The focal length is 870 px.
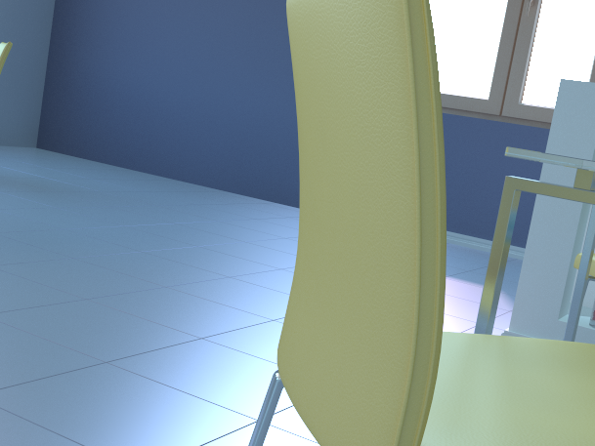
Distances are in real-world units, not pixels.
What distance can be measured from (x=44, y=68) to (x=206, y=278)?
4.08 meters

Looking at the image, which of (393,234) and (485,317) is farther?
(485,317)

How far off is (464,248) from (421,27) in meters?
4.34

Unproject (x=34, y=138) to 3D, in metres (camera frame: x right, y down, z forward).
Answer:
(-1.97, -0.64, 6.43)

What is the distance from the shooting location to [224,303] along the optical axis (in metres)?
2.56

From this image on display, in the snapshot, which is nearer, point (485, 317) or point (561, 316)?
point (485, 317)

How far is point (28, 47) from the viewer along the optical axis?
6.20 meters

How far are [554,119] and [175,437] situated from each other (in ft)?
4.95

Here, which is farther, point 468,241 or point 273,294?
point 468,241

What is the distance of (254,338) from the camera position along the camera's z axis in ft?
7.32

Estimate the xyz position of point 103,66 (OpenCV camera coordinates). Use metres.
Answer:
(-1.38, -1.11, 6.12)

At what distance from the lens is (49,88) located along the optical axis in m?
6.38

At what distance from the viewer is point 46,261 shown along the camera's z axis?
2706 mm

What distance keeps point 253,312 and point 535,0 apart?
299cm

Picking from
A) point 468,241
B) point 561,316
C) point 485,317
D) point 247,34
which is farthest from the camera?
point 247,34

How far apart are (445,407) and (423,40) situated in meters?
0.32

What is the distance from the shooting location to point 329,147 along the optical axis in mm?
697

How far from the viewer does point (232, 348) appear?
2.10 m

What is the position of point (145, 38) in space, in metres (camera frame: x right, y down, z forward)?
(-1.05, -1.27, 5.93)

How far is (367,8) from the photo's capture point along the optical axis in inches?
23.0

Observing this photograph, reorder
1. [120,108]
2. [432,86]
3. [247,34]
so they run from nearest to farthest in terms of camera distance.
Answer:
[432,86]
[247,34]
[120,108]

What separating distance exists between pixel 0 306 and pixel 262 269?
123 cm

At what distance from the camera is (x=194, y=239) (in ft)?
11.8
